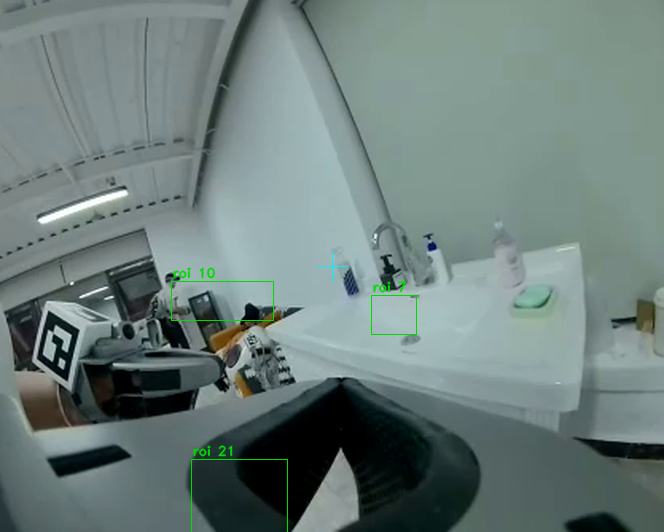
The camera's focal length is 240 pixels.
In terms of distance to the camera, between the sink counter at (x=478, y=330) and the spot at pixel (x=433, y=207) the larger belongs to the spot at pixel (x=433, y=207).
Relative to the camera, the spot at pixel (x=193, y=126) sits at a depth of 230.0 cm.
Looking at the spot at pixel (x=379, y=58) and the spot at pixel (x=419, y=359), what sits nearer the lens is the spot at pixel (x=419, y=359).
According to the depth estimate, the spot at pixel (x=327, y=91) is 108.0 cm from the camera.
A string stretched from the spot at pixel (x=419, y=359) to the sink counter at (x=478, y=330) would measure 14.3 cm.
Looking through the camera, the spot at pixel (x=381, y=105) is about 97.2 cm away.
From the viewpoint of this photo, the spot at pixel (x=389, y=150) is 103.4 cm away.
